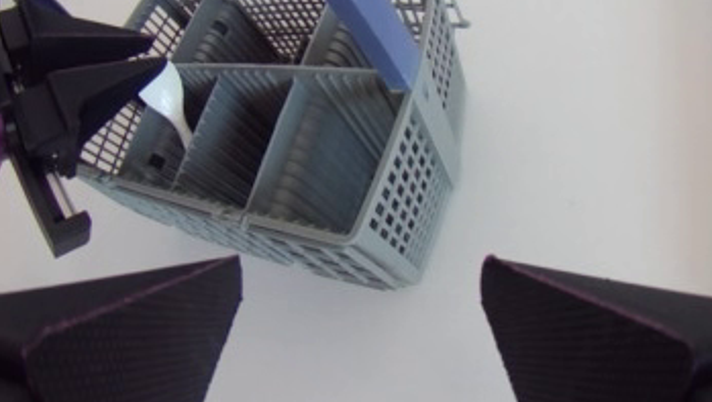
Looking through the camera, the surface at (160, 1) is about 303mm away.
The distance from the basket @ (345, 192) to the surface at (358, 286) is 64mm.
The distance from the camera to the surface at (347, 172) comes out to 261mm.
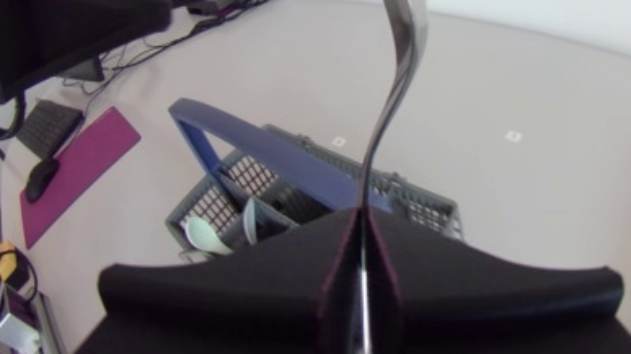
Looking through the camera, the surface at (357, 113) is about 537mm away.
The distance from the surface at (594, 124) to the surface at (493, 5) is 322mm.
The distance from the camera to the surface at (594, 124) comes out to 381mm.
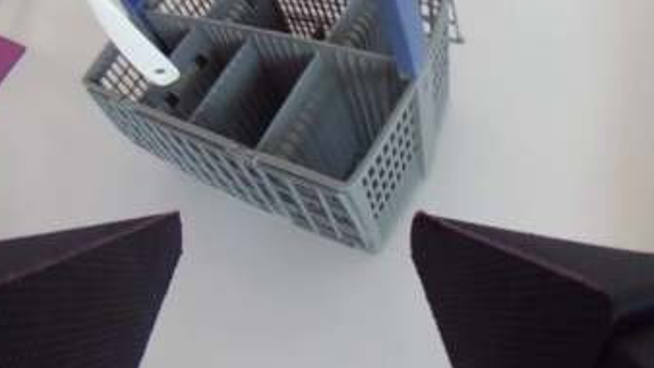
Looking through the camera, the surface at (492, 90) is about 329mm away.
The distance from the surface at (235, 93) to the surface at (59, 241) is 205mm.
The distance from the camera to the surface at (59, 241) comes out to 71mm.
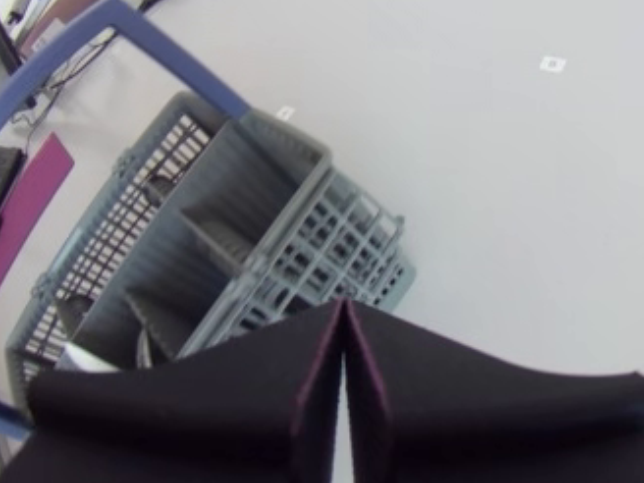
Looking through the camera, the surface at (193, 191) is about 264mm away.
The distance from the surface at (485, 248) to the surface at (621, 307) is 86mm.
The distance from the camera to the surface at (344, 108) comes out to 358mm.
